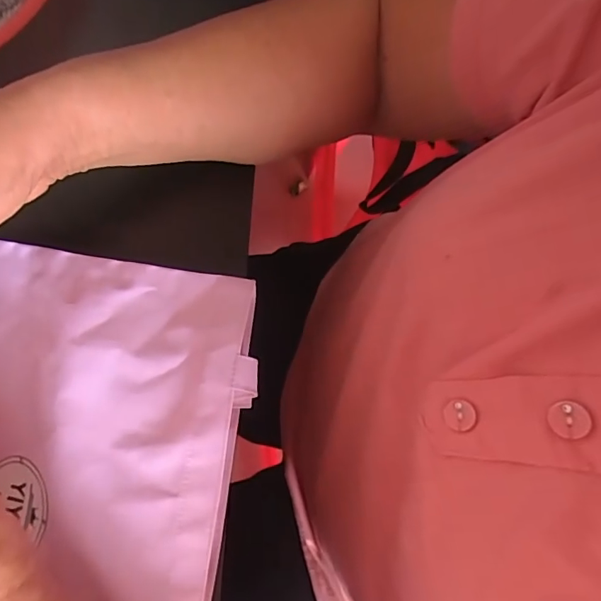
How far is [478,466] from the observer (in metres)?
0.209

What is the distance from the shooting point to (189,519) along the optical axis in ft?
0.769

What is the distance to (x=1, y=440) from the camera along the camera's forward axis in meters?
0.238

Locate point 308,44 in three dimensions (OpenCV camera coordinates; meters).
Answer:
(0.003, -0.141, 0.261)

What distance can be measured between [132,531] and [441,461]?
145 mm

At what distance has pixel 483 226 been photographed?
21.9cm

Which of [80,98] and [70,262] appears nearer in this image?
[80,98]

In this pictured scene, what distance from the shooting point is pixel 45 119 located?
0.628 ft

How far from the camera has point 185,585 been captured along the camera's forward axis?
230 millimetres

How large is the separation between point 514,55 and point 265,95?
4.61 inches

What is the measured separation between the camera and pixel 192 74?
0.760ft

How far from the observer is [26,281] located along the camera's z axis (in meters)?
0.259

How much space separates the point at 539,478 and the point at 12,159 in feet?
0.782

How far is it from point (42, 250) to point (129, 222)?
5.6cm

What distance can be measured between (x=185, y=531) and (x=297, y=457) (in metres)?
0.172

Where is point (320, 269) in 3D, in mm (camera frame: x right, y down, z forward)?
(16, -36, 537)

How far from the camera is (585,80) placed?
21.7 cm

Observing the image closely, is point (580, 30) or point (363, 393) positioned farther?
point (363, 393)

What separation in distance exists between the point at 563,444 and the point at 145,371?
0.180 meters

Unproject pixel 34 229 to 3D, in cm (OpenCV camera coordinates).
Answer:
(-16.1, -4.3, 26.6)

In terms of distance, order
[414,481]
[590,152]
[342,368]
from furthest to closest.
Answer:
[342,368] → [414,481] → [590,152]

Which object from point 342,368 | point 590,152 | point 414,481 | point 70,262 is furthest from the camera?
point 342,368

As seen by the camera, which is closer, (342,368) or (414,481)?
(414,481)
